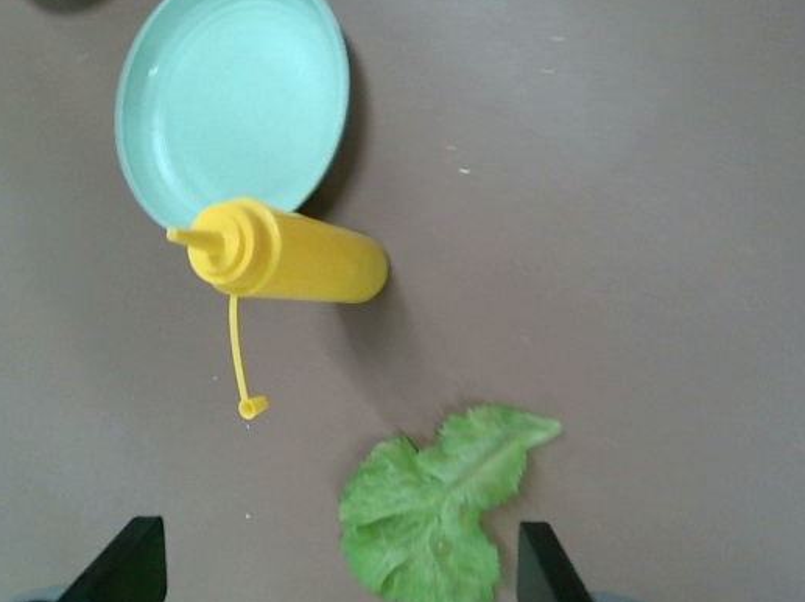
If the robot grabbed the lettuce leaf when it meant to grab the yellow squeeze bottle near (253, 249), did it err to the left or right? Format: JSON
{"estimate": "right"}
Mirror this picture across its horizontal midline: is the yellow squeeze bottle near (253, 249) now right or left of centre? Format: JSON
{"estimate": "left"}
